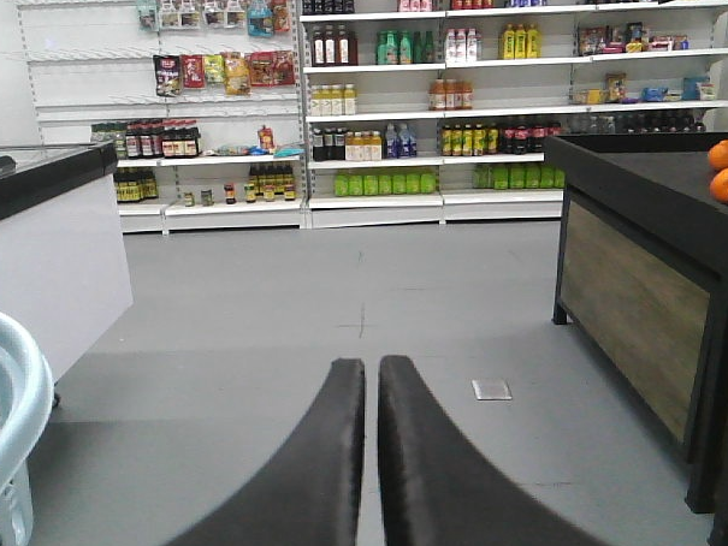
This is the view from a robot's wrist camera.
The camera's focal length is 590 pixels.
Along the camera's viewing axis, the surface at (473, 224) is 3.90 metres out.
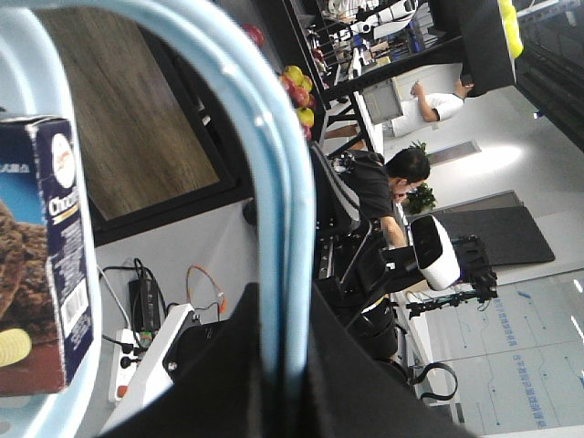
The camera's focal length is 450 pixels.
Along the camera's viewing axis, the surface at (270, 363) is 0.08 metres out.
